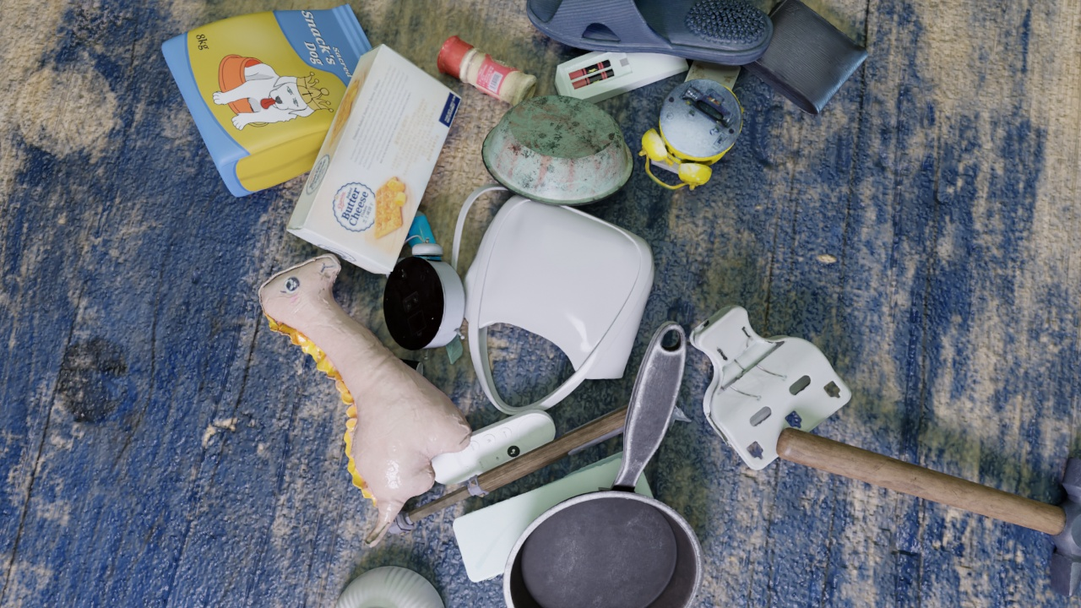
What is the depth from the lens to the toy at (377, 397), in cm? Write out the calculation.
Opposite edges: (314, 256), (420, 495)
Actual size parallel to the image plane ≈ 25.6 cm
Apparent size = √((420 − 314)² + (495 − 256)²) = 261 px
Focal length ≈ 770 px
Depth = focal length × actual size ÷ apparent size = 770 × 25.6 ÷ 261 = 75.5 cm
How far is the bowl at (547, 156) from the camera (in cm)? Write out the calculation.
Opposite edges: (481, 150), (630, 150)
Actual size parallel to the image plane ≈ 15.1 cm
Apparent size = 630 − 481 = 149 px
Depth = focal length × actual size ÷ apparent size = 770 × 15.1 ÷ 149 = 78.0 cm
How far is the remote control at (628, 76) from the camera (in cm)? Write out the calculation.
Opposite edges: (559, 94), (675, 56)
Actual size parallel to the image plane ≈ 13.3 cm
Apparent size = √((675 − 559)² + (94 − 56)²) = 122 px
Depth = focal length × actual size ÷ apparent size = 770 × 13.3 ÷ 122 = 83.9 cm
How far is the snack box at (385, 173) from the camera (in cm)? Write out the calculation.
Opposite edges: (418, 67), (336, 254)
Actual size parallel to the image plane ≈ 21.0 cm
Apparent size = √((418 − 336)² + (254 − 67)²) = 204 px
Depth = focal length × actual size ÷ apparent size = 770 × 21.0 ÷ 204 = 79.3 cm
